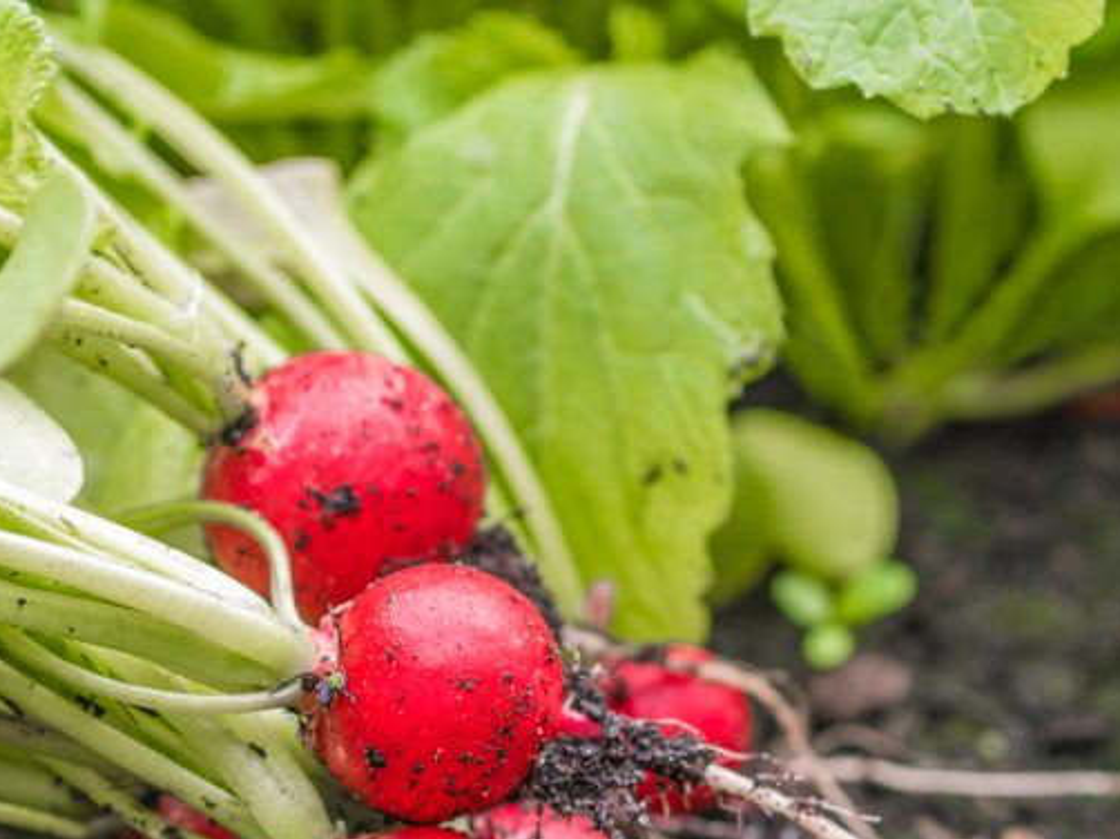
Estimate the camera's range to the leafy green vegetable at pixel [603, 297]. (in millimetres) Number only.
191

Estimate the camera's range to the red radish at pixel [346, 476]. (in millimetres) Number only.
164

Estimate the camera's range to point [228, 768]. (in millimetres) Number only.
153

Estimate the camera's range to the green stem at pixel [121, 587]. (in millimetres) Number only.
144

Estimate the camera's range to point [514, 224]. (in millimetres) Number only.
194

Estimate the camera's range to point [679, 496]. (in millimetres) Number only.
189

